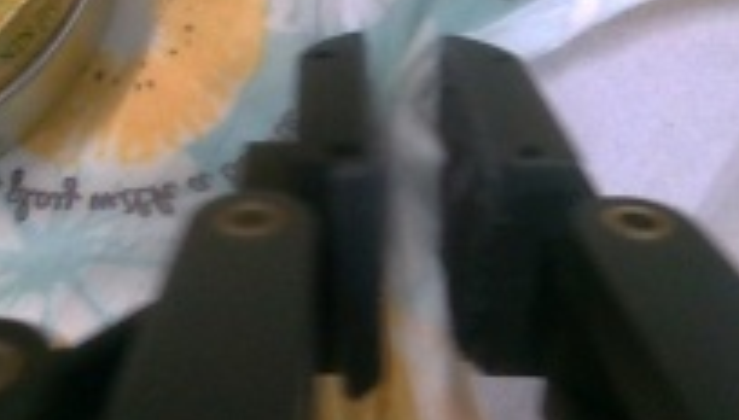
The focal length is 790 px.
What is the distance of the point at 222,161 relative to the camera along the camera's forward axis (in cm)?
10.6

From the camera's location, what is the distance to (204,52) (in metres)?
0.109

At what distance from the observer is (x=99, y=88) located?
0.347 feet

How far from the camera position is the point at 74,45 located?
9.8 cm

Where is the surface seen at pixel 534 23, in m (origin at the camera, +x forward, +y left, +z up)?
(0.102, -0.021, 0.024)

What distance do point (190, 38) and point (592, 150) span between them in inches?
2.28

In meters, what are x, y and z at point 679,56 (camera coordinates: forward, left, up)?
(0.114, -0.045, 0.022)

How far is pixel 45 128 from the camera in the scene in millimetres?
104

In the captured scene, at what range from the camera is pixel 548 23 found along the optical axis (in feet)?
0.337

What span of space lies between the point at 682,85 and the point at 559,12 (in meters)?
0.024

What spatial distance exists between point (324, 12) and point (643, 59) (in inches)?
1.83

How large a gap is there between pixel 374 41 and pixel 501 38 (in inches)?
0.73

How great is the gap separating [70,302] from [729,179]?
9.1 cm

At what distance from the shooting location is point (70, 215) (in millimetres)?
102

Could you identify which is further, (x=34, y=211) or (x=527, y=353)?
(x=34, y=211)

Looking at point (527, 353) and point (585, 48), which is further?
point (585, 48)

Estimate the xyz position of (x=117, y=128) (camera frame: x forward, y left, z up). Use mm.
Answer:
(105, 34, 11)

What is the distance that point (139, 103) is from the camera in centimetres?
10.6

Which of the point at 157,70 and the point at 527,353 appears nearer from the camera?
the point at 527,353

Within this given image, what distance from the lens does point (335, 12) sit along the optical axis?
11.3 cm
